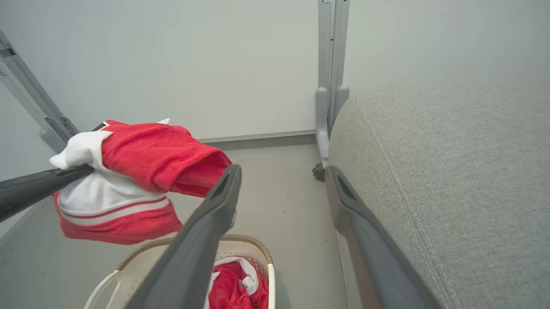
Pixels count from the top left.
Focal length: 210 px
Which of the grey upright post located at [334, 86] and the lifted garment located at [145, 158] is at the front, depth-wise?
The lifted garment.

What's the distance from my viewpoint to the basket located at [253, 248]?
39.7 centimetres.

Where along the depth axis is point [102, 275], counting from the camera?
53.4 centimetres.

